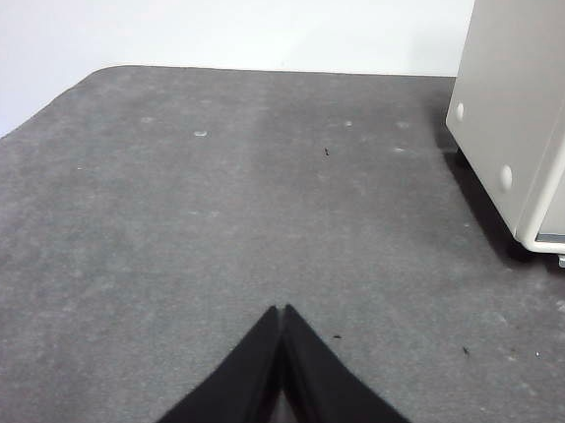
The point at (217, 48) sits 681 mm from the camera.
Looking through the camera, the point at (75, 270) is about 311 mm away.
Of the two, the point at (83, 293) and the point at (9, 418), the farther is the point at (83, 293).
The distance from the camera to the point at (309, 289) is 300 mm.
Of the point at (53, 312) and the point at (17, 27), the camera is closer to the point at (53, 312).
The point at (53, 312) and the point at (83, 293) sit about 20 mm from each other.
